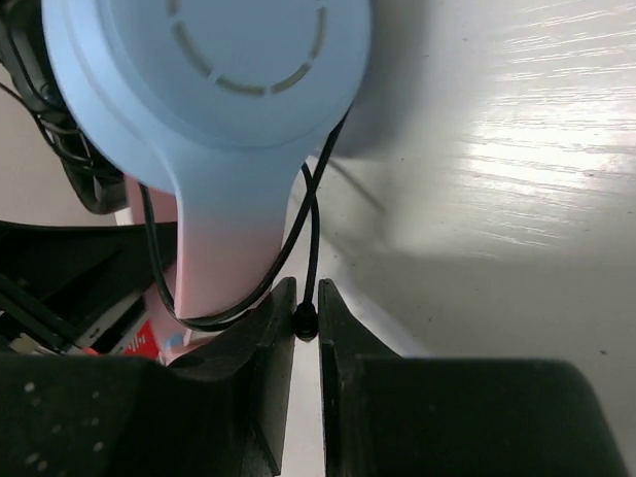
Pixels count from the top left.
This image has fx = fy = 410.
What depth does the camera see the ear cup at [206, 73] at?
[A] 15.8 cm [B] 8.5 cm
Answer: [B]
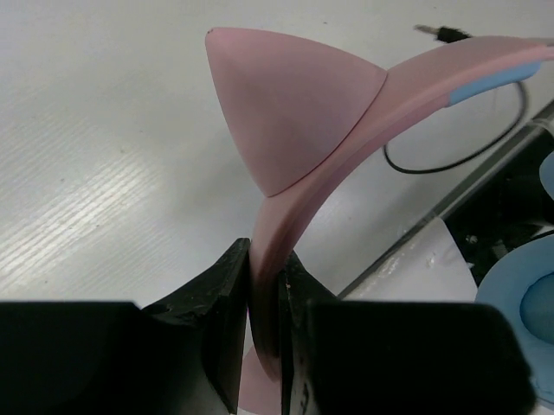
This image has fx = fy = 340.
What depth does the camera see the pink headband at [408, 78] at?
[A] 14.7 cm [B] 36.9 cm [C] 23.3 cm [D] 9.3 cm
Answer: [D]
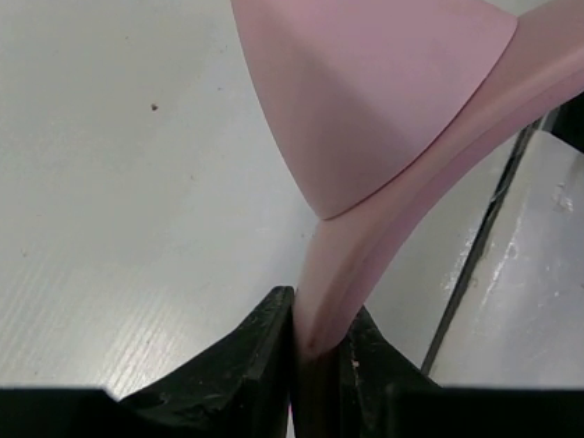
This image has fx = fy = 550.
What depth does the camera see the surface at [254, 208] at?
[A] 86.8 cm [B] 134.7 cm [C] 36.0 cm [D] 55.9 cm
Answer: [C]
